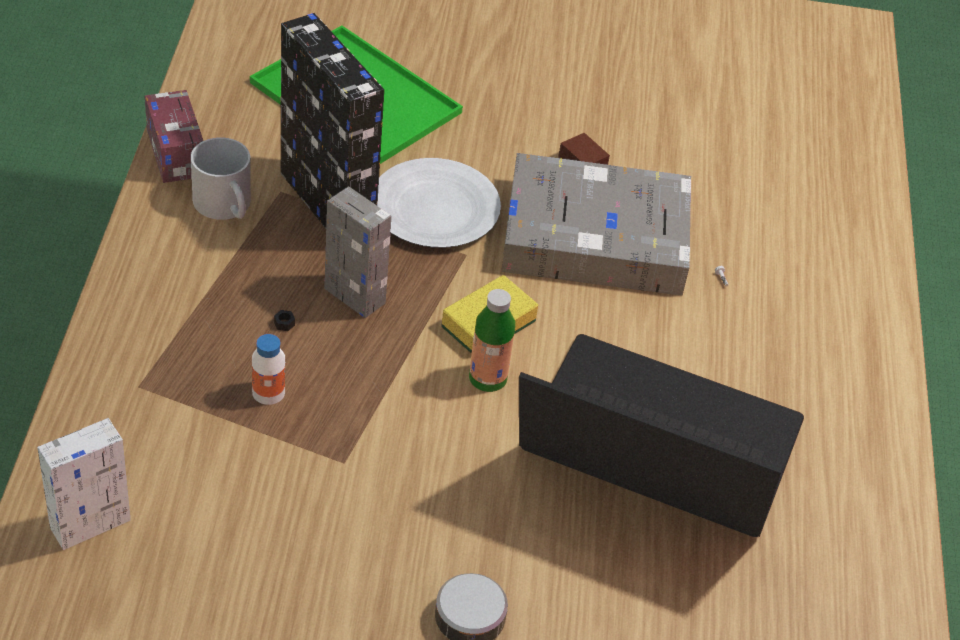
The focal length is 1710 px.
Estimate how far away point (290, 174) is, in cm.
252.2
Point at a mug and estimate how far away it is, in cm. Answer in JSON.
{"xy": [221, 178], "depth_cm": 241.9}
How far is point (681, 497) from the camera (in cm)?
215.3
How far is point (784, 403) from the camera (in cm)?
232.8
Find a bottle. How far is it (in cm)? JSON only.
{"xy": [268, 370], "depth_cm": 219.7}
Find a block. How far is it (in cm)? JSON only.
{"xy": [583, 150], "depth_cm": 260.6}
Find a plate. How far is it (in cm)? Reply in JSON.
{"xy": [438, 202], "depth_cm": 253.6}
